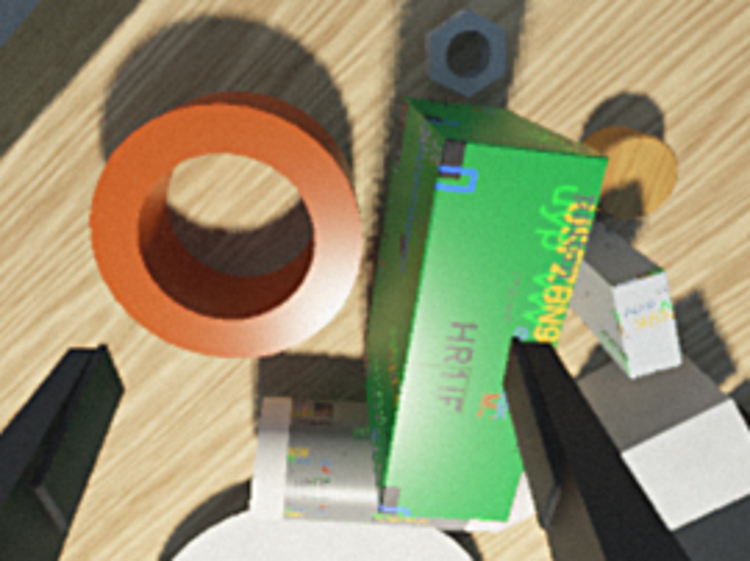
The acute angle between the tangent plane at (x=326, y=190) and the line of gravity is 90 degrees.
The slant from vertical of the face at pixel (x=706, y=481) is 90 degrees.
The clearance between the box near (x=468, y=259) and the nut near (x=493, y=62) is 5 millimeters.
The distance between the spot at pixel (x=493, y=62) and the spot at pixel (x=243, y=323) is 160 millimeters.
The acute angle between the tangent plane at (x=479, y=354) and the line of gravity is 90 degrees.
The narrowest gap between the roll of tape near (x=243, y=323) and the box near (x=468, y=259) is 14 millimeters.
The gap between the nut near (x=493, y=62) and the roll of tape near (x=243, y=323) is 53 millimeters.
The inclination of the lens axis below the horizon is 65 degrees.
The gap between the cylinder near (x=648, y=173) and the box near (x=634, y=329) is 7 millimeters.
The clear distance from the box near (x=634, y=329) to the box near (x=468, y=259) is 35 millimeters.
